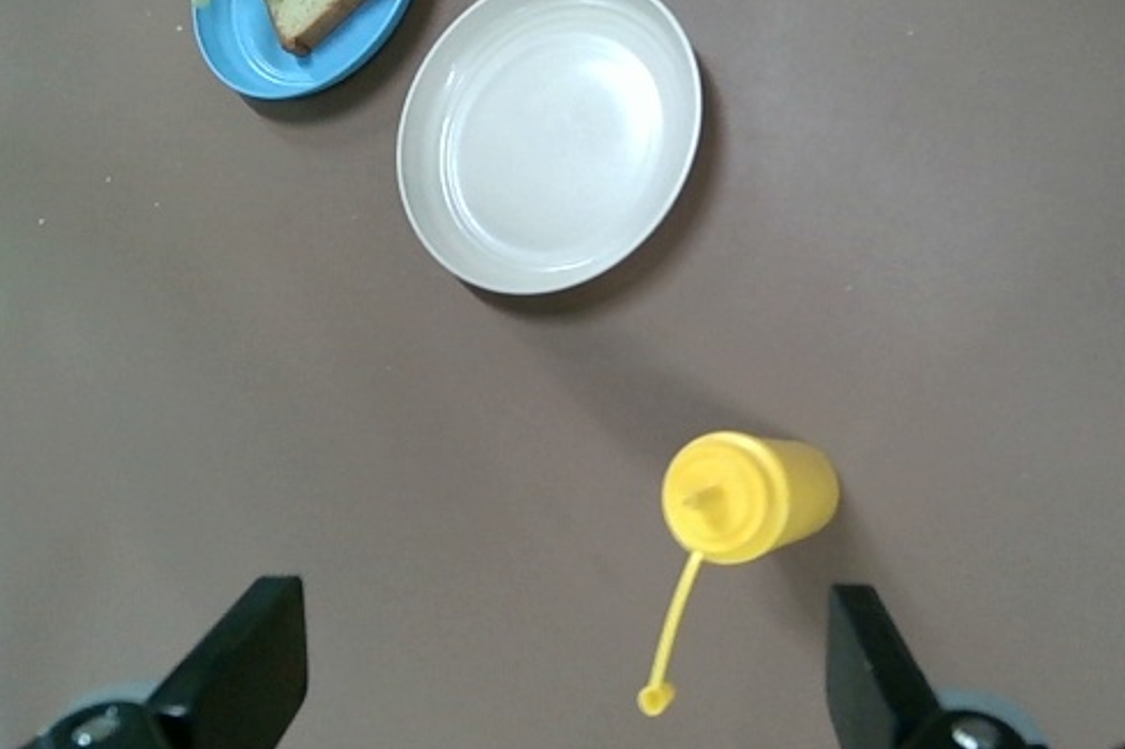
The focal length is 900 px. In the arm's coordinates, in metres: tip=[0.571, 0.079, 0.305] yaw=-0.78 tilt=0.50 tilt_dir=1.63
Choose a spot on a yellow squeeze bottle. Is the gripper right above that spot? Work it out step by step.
Yellow squeeze bottle: at (743, 494)
Spot straight below the gripper: (781, 533)
Gap right in the image ~ -0.009 m
Gap up in the image ~ 0.015 m
Image right, in the arm's axes = (cos(yaw), sin(yaw)) = (cos(-0.78), sin(-0.78)) = (0.711, -0.703)
Image up, in the arm's axes = (-sin(yaw), cos(yaw)) = (0.703, 0.711)
Move = gap right * image right + gap up * image up = -0.009 * (0.711, -0.703) + 0.015 * (0.703, 0.711) = (0.004, 0.017) m
Target = tip + move = (0.571, 0.079) + (0.004, 0.017) = (0.575, 0.096) m
Distance to move = sqrt(0.004**2 + 0.017**2) = 0.017 m
Lined up (within 0.02 m)? 0.017 < 0.02, so yes
